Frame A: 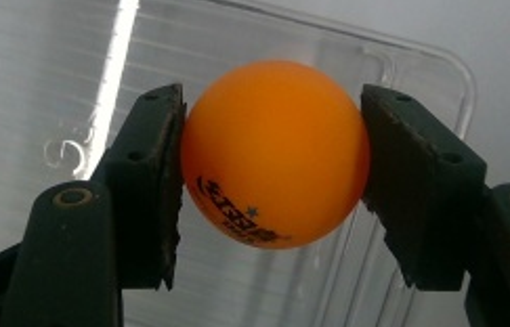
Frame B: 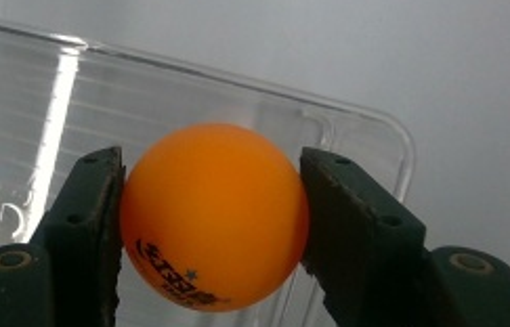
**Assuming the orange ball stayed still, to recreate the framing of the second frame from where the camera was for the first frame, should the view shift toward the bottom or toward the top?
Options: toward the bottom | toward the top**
toward the top

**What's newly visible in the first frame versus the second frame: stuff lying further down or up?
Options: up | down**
down

